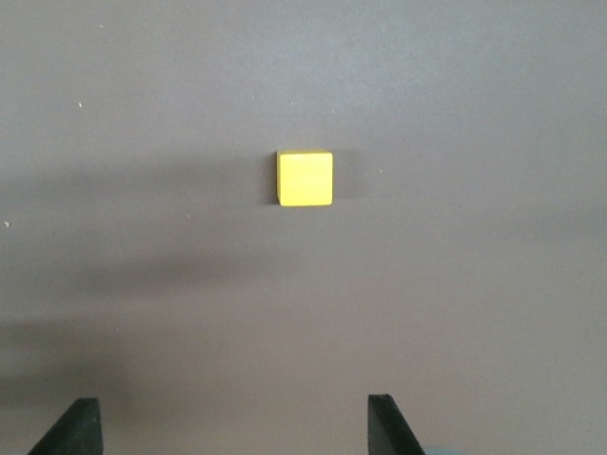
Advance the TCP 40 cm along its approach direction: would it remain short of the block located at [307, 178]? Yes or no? No
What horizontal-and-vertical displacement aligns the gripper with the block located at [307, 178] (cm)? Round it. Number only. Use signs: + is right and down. +5, -8
